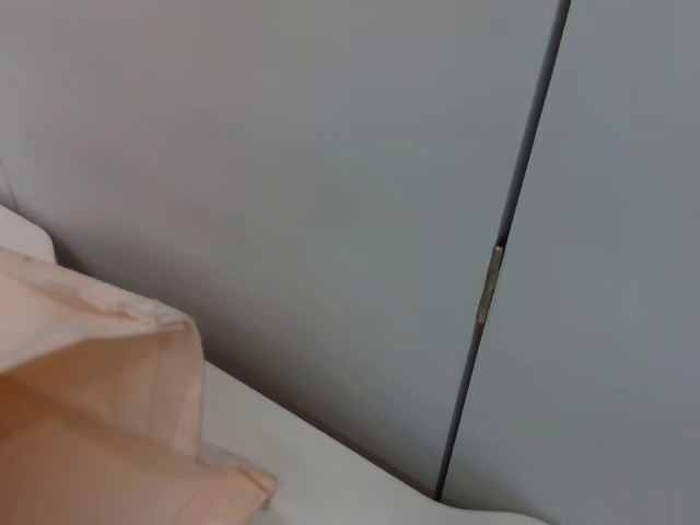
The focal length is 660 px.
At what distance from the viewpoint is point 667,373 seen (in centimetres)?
28.3

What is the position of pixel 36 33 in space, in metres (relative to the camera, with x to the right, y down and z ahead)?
(-0.186, -0.134, 0.388)

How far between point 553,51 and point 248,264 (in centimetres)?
23.2

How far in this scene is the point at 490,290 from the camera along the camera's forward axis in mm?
308

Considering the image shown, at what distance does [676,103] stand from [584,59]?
0.034 m

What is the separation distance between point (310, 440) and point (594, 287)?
0.612ft

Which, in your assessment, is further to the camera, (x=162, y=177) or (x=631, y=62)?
(x=162, y=177)

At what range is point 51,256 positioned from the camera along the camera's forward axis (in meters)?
0.479

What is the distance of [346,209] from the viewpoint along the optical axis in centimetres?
33.0

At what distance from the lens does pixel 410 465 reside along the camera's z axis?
431 mm

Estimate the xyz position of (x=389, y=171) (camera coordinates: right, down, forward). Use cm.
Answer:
(1.5, -4.2, 30.0)

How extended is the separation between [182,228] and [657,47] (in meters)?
0.298

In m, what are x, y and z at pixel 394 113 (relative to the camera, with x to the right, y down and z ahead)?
(0.015, -0.063, 0.278)

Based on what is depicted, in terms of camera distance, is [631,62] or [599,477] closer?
[631,62]

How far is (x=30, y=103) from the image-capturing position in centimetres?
43.5

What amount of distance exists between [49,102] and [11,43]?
0.040 m

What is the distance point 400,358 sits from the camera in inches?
14.91

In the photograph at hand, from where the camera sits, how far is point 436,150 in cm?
28.0

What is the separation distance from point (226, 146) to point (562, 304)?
0.188 metres

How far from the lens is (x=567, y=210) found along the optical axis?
0.266 m

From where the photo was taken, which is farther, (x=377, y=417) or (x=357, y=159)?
(x=377, y=417)
